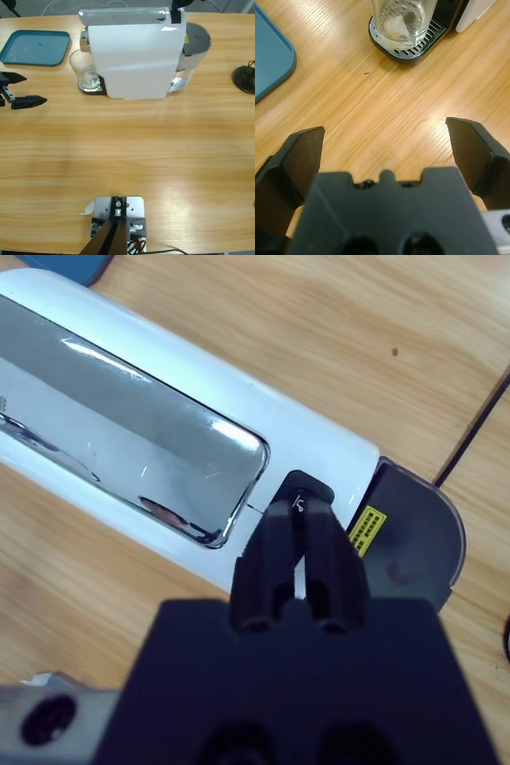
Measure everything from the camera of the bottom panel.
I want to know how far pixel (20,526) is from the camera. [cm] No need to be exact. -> 41 centimeters
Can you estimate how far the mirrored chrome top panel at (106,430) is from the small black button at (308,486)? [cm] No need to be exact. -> 8 centimeters
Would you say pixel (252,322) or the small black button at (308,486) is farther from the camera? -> Pixel (252,322)
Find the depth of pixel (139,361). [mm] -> 139 millimeters
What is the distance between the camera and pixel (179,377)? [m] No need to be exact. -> 0.14 meters
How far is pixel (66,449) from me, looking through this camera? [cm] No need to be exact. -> 14 centimeters
